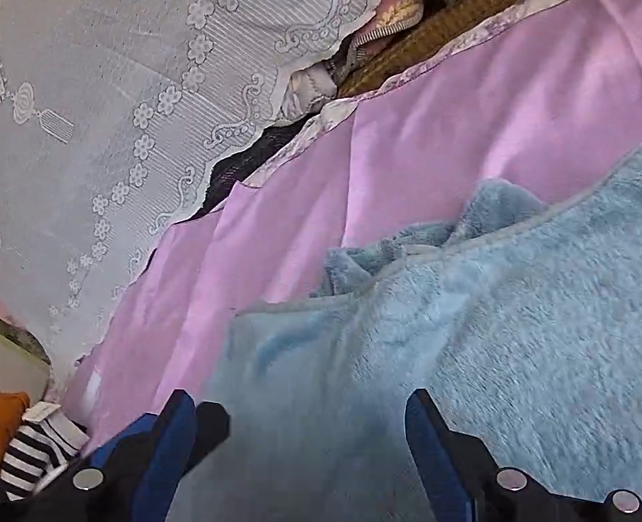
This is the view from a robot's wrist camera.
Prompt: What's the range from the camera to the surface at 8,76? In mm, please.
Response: 567mm

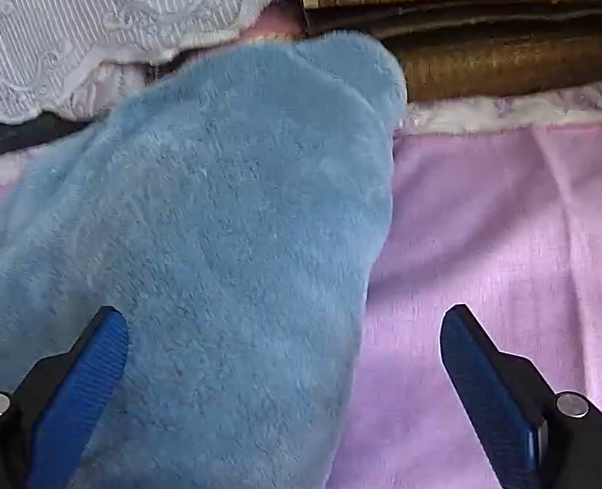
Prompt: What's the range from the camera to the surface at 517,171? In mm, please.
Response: 219mm

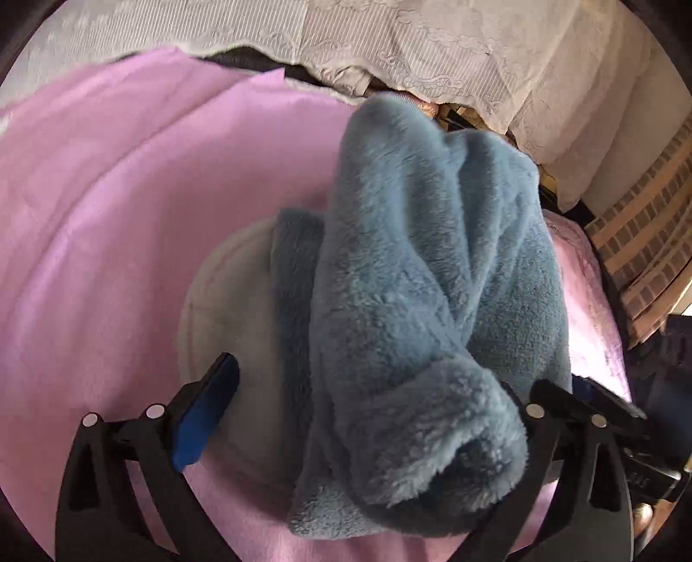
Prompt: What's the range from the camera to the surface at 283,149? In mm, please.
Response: 219mm

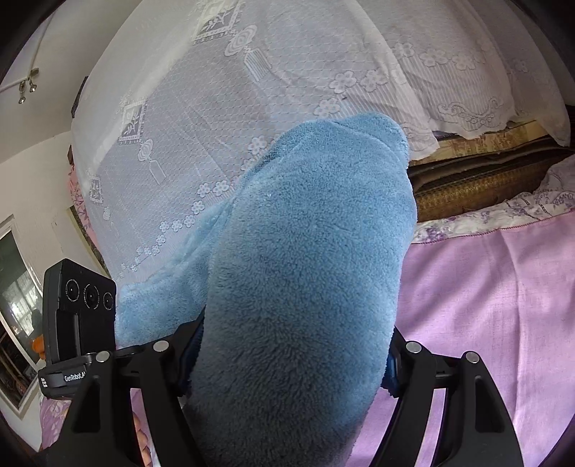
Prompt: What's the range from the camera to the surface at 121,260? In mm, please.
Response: 823mm

